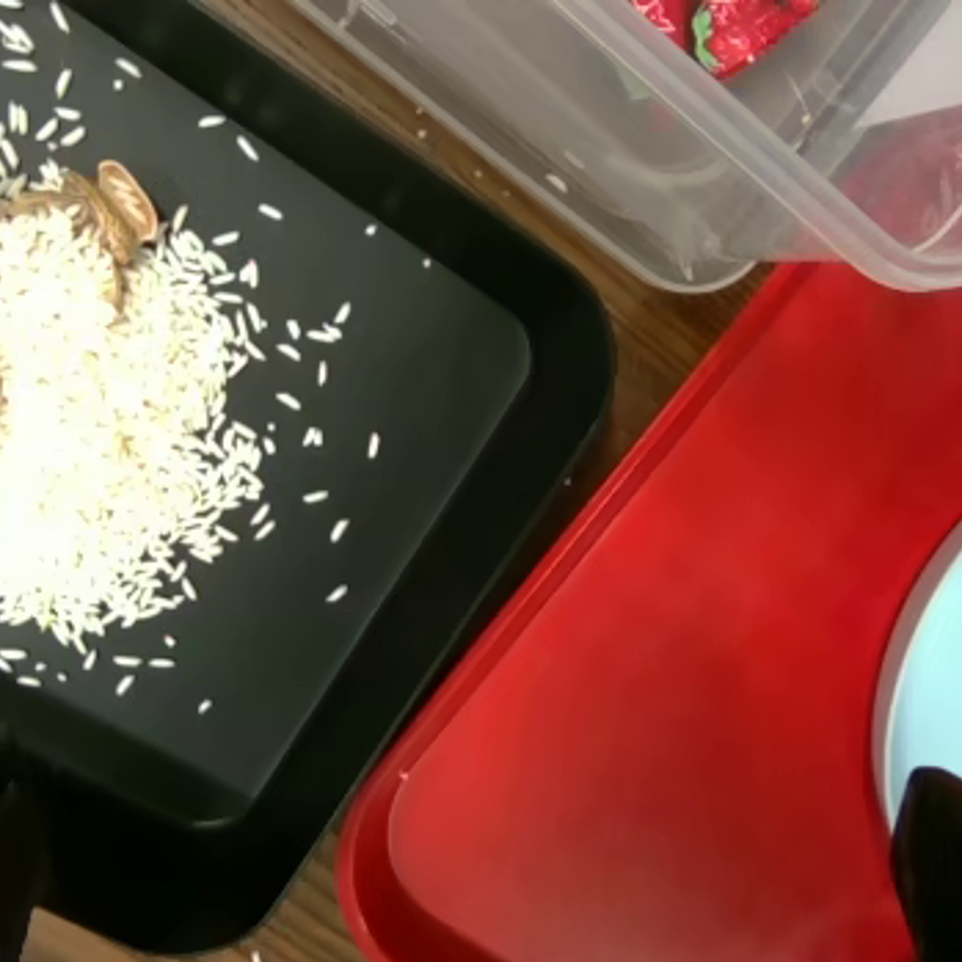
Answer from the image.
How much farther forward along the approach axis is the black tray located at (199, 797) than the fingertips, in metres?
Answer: 0.113m from the fingertips.
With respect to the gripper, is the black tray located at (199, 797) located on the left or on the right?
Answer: From what I can see, left.
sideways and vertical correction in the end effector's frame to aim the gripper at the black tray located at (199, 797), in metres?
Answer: It's 0.073m to the left and 0.109m down.
